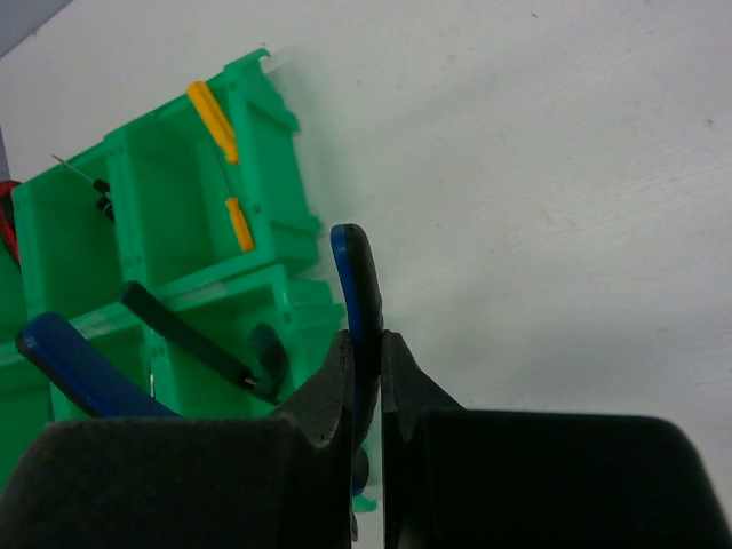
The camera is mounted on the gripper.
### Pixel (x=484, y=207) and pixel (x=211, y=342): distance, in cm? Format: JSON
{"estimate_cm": 22.1}

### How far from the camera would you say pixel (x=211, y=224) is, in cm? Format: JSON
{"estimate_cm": 39.7}

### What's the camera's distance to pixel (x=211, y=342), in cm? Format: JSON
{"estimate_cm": 33.2}

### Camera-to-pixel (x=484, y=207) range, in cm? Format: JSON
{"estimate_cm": 31.4}

